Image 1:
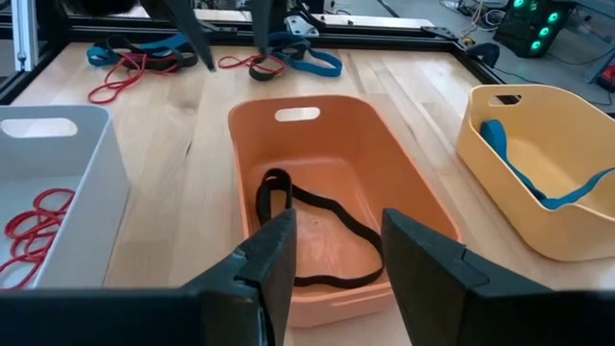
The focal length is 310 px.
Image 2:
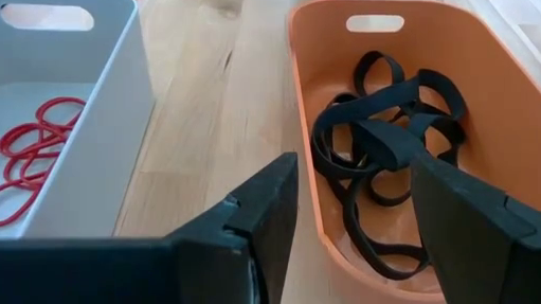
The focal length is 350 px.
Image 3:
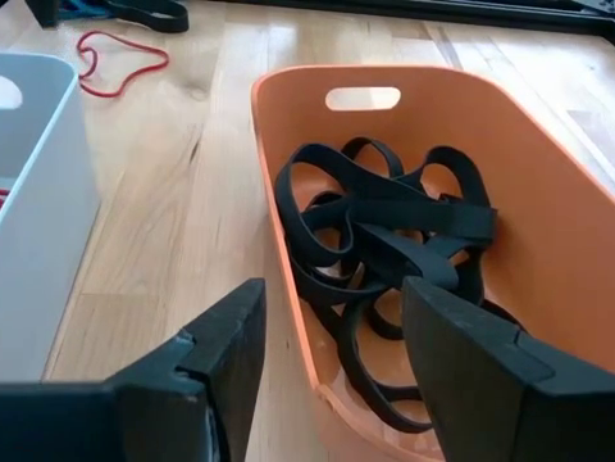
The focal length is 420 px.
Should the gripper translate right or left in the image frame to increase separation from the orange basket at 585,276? left
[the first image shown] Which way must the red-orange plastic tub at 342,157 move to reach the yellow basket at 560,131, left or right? right
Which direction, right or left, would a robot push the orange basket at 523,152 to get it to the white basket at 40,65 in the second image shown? left
